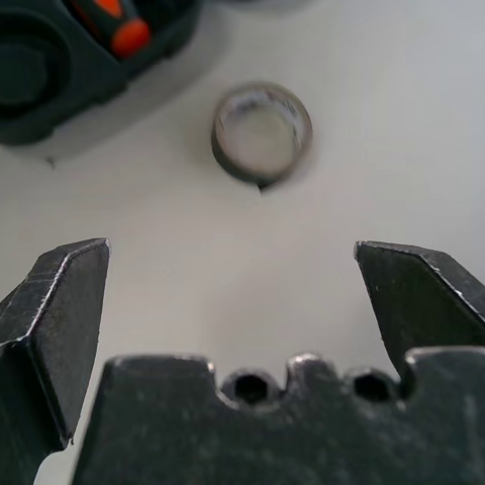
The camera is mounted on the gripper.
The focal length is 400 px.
Prompt: The tape roll at [260, 96] less wide than 1.3 inches?
Response: no

